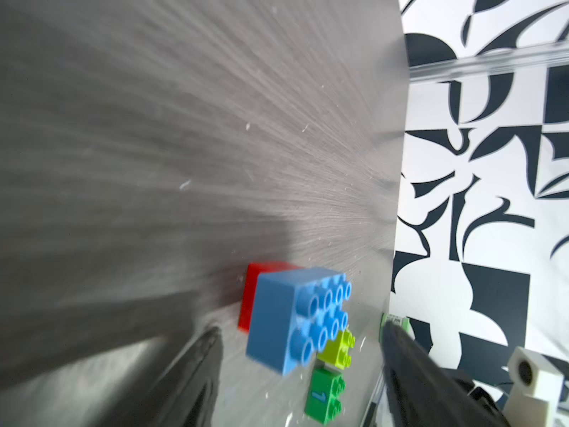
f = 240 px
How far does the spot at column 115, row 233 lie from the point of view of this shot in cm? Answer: ~7.4 cm
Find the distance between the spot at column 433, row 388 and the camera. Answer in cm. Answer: ~6.1 cm
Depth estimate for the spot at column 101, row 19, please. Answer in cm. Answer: ~6.5 cm
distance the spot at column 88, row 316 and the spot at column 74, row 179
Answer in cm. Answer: ~3.5 cm
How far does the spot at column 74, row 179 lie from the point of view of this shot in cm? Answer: ~6.4 cm
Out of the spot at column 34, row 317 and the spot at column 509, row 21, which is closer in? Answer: the spot at column 34, row 317
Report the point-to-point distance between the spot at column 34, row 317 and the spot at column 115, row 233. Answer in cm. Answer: ~2.4 cm
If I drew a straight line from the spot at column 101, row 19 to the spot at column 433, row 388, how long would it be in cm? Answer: ~12.6 cm
